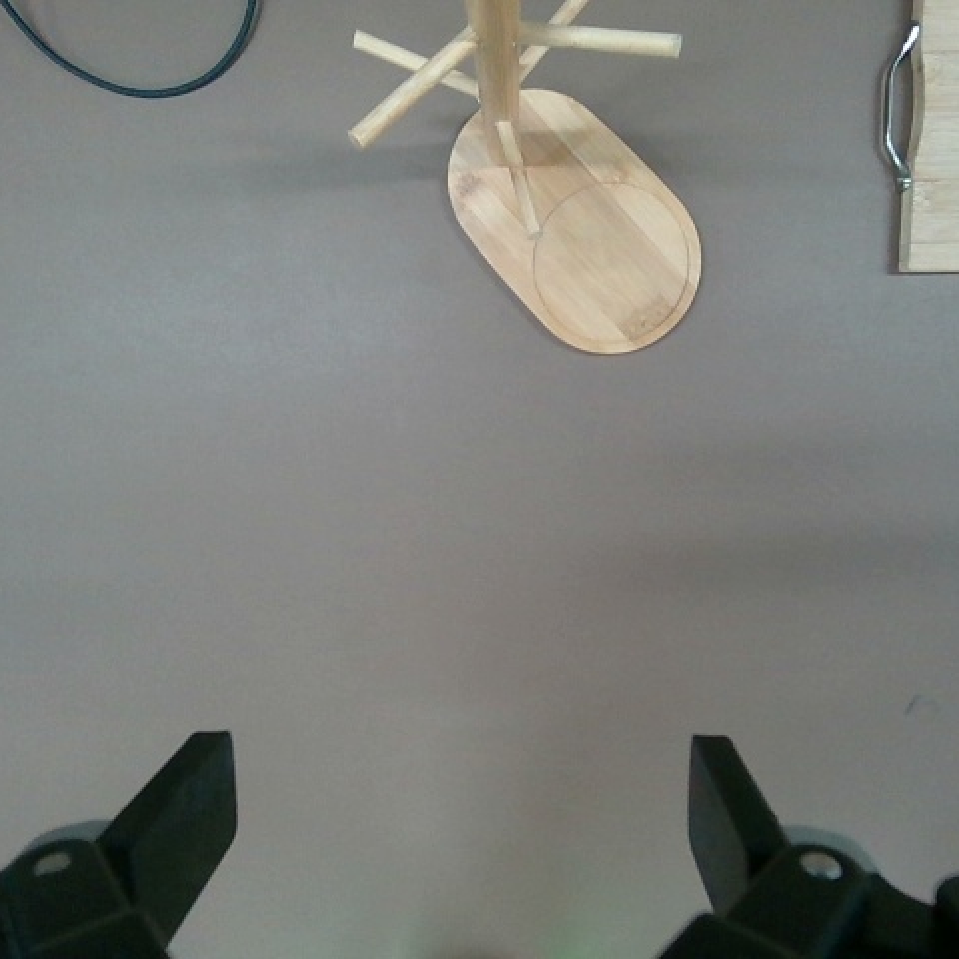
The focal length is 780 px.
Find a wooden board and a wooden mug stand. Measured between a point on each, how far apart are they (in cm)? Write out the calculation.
Wooden board: pixel (608, 278), depth ≈ 59.4 cm
Wooden mug stand: pixel (590, 238), depth ≈ 58.9 cm
Offset in the image plane ≈ 3.3 cm
Depth offset = 59.4 − 58.9 = 0.5 cm
Straight-line distance = √(offset in the image plane² + depth offset²) = √(3.3² + 0.5²) = 3.3 cm
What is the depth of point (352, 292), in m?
0.606
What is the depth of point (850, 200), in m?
0.593
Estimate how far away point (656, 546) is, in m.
0.637
